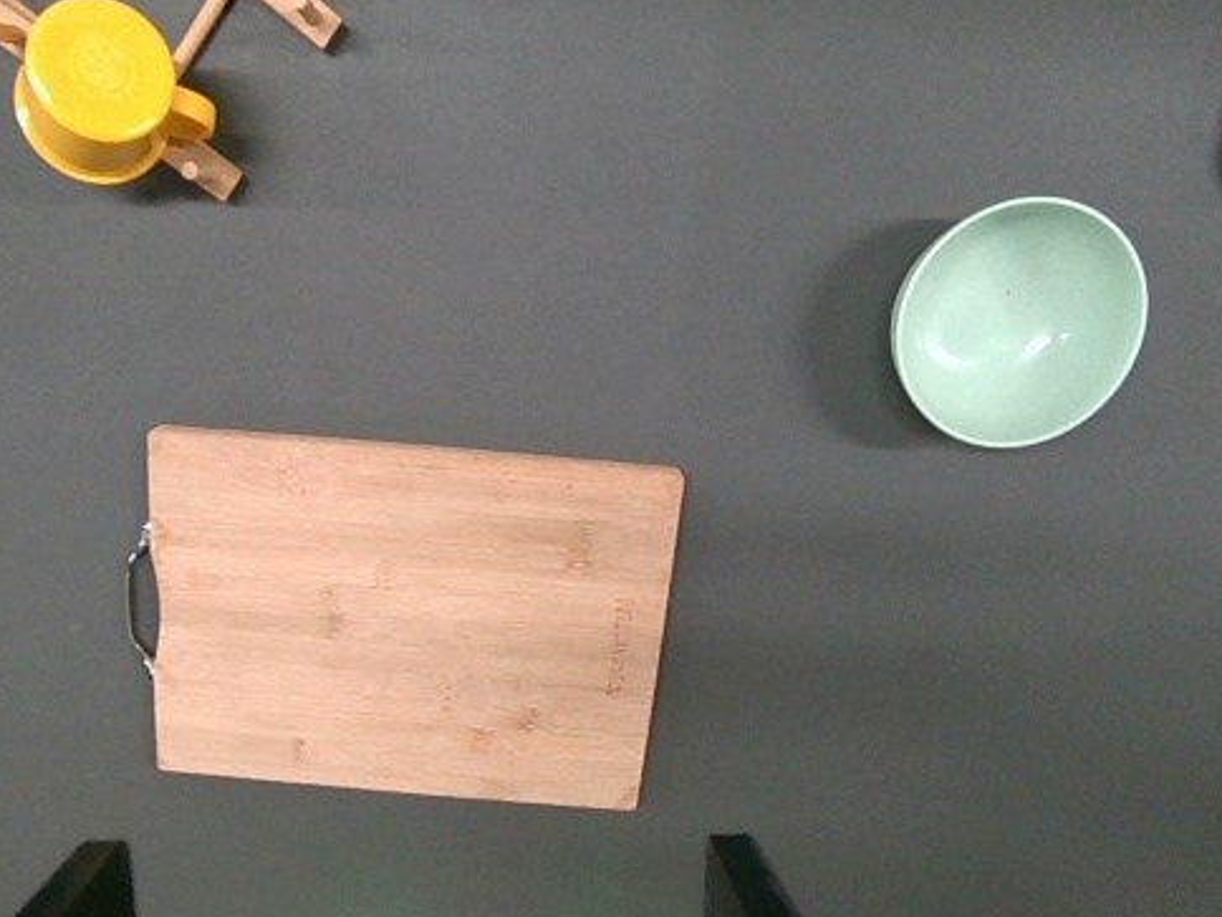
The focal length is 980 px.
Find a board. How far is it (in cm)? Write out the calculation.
Pixel: (410, 617)
Endpoints: (157, 597), (662, 641)
Apparent size = sqrt((662 - 157)**2 + (641 - 597)**2) = 507 px
Physical size ~ 33.0 cm
Distance = focal length * physical size / apparent size = 980 * 33.0 / 507 = 63.8 cm
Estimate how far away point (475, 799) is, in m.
0.69
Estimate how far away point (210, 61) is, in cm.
55.1
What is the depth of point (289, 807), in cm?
69.1
